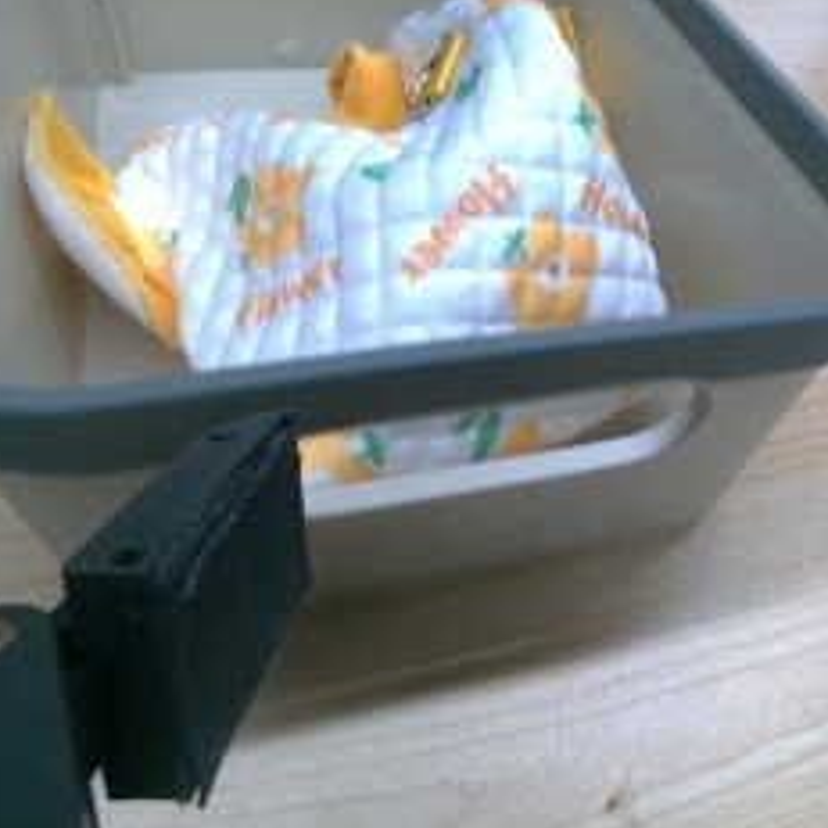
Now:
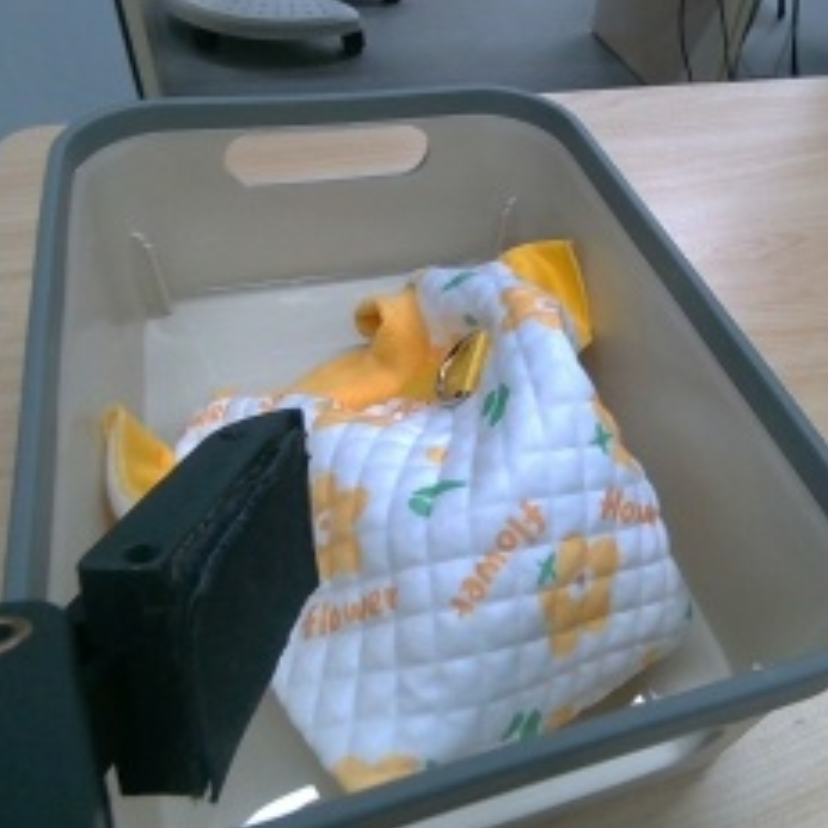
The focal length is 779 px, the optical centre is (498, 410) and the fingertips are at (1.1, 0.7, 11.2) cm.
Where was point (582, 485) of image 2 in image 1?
[560, 164]
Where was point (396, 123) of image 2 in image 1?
out of view
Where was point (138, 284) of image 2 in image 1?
[91, 37]
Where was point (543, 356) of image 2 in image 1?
[523, 33]
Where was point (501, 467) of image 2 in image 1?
[467, 131]
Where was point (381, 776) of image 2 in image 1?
[322, 475]
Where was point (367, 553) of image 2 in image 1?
[311, 227]
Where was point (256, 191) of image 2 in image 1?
out of view
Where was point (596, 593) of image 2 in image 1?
[572, 292]
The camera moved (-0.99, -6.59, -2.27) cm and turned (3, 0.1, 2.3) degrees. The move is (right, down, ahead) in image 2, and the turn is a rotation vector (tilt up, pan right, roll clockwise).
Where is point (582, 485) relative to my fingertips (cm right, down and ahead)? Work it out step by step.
Match in image 1: (560, 164)
Lens distortion: small
With the camera's turn undone = (560, 164) rotated by (-3, -0.1, -2.3) degrees = (549, 206)
Parallax in y = 206 − 485 = -279 px
Pixels from centre = 206 − 410 = -204 px
Depth = (focal length × move down − pixels from centre × move ahead) / parallax = (779 × (-6.59) − (-204) × (-2.27)) / (-279) = (-5133.61 − 463.08) / (-279) = -5596.69 / (-279) = 20.1 cm
Right of the camera = (x − centre x) × depth / focal length = (582 − 498) × 20.1 / 779 = 2.2 cm
Down from the camera = (y − centre y) × depth / focal length = (485 − 410) × 20.1 / 779 = 1.9 cm
Offset = (right, down, depth) − fingertips = (2.2, 1.9, 20.1) − (1.1, 0.7, 11.2) = (1.1, 1.2, 8.9) cm
Would the fingertips close on that exact spot? no
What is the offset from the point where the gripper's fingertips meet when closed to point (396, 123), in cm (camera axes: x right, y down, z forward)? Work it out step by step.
Match in image 1: out of view, so can't triangulate
Depth ≈ 32.0 cm
Right of the camera = (x − centre x) × depth / focal length = (396 − 498) × 32.0 / 779 = -4.2 cm
Down from the camera = (y − centre y) × depth / focal length = (123 − 410) × 32.0 / 779 = -11.8 cm
Offset = (right, down, depth) − fingertips = (-4.2, -11.8, 32.0) − (1.1, 0.7, 11.2) = (-5.3, -12.5, 20.8) cm
Would the fingertips close on that exact spot? no
